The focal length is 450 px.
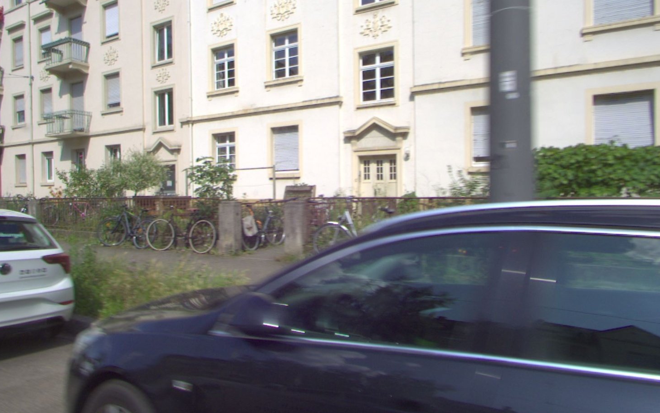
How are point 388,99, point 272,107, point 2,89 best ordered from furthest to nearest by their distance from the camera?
1. point 2,89
2. point 272,107
3. point 388,99

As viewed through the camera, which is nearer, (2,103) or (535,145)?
(535,145)

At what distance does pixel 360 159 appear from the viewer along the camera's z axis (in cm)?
1451

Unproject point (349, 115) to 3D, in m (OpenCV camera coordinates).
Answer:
(0.62, -2.87, 14.48)

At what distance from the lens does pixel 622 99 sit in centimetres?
1114

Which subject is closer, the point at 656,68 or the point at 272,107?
the point at 656,68

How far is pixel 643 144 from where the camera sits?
10.9 m

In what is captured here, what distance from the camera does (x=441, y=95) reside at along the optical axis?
1293 centimetres

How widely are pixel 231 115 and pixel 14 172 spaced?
660 inches

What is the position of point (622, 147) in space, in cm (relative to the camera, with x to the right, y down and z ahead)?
(591, -117, 944)

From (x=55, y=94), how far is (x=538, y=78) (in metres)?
25.4

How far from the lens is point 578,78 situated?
1137 cm

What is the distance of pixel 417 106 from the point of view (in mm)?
13341

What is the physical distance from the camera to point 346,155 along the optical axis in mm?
14611

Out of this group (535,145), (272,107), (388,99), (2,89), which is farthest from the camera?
(2,89)

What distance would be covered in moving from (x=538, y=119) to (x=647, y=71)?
9.67 meters

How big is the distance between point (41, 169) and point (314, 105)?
17473mm

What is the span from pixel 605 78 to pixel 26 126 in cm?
2708

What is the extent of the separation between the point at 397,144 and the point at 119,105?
1795cm

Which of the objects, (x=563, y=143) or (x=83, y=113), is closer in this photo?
(x=563, y=143)

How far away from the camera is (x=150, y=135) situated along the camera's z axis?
1912cm

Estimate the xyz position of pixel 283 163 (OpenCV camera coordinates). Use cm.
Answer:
(-167, -149, 1588)

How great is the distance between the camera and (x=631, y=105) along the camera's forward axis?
36.3 feet
